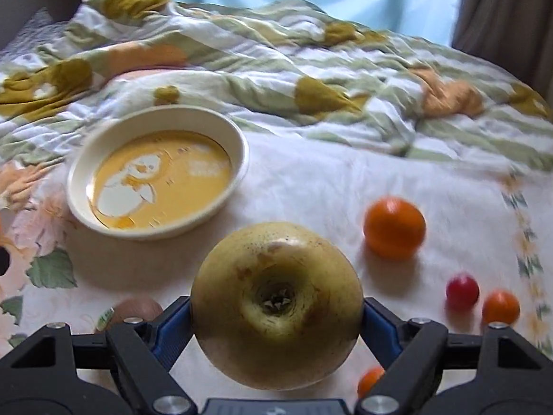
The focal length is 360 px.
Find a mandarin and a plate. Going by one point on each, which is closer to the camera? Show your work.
Mandarin: pixel (395, 227), depth ~ 28.7 cm
Plate: pixel (80, 193), depth ~ 33.1 cm
Depths: 28.7 < 33.1
Closer to the camera: mandarin
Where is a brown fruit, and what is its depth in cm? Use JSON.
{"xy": [137, 309], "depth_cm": 23.4}
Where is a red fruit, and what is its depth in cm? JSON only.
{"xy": [462, 291], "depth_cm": 26.4}
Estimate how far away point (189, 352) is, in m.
0.252
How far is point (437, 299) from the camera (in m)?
0.281
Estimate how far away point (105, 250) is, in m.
0.310
